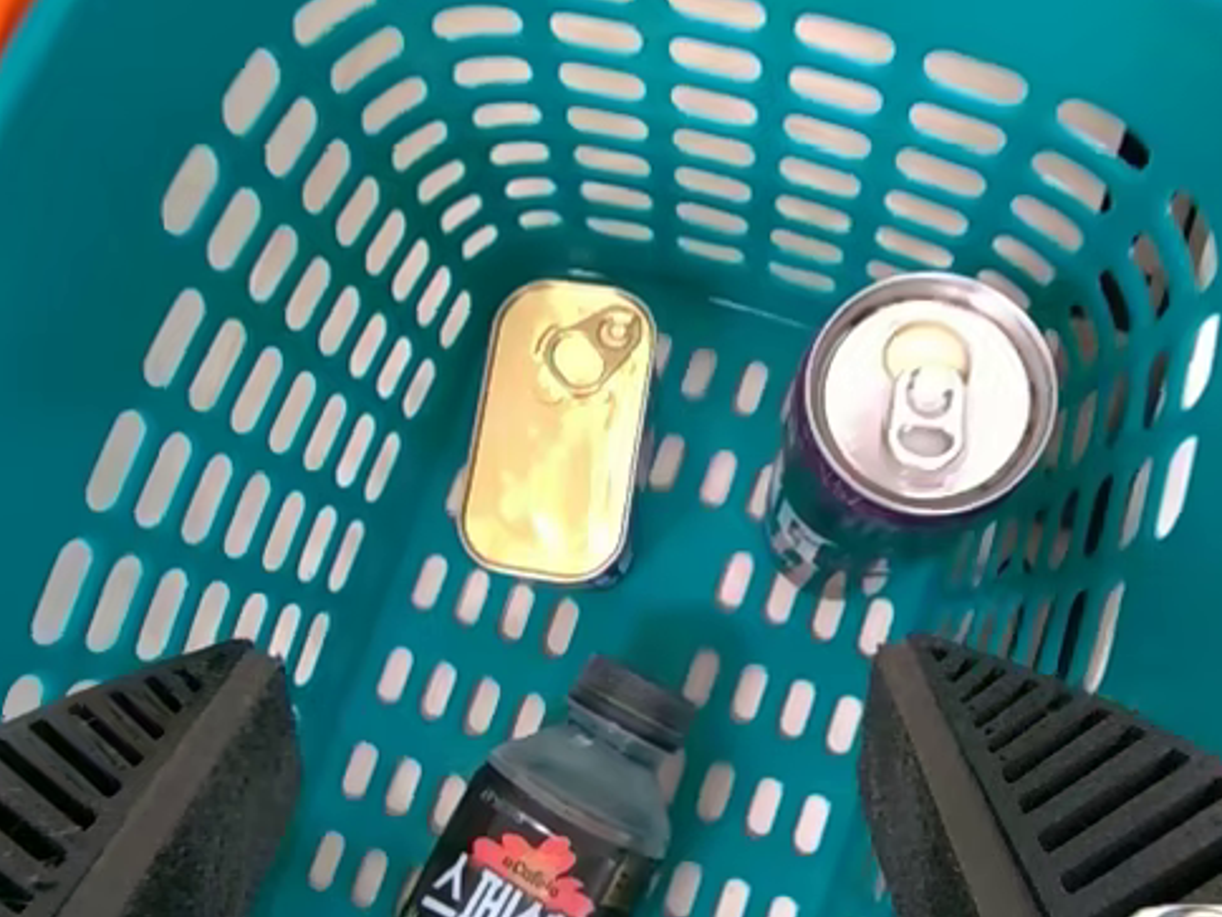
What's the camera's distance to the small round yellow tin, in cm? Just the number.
no small round yellow tin in this image
Find the gold flat tin and give the pixel.
(559, 435)
